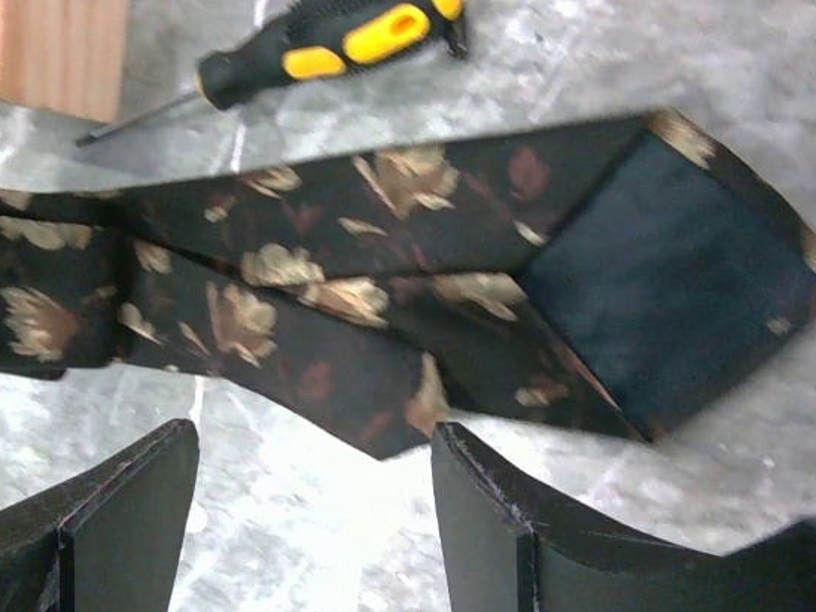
Q1. tool tip to the screwdriver, distance please
A rough figure will do.
A1. 4 in

